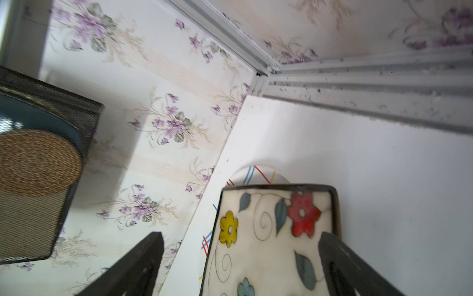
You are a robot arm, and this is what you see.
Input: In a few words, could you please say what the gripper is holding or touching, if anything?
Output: Nothing clearly held; the fingers look open
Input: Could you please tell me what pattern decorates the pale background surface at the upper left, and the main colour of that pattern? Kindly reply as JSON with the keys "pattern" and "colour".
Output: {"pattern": "floral", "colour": "purple"}
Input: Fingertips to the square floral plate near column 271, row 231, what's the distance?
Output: 0.112 metres
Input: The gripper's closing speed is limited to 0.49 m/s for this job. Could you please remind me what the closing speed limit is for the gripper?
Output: The gripper's closing speed limit is 0.49 m/s.
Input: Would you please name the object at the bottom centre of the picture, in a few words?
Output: A square floral plate
